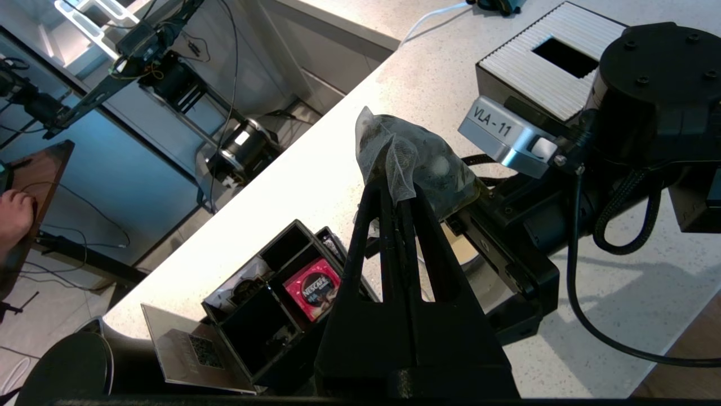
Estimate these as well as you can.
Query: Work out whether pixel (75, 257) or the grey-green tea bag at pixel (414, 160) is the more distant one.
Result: Pixel (75, 257).
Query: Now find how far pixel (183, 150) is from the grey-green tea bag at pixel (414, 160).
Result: 1.981 metres.
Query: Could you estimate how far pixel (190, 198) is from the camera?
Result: 2.005 metres.
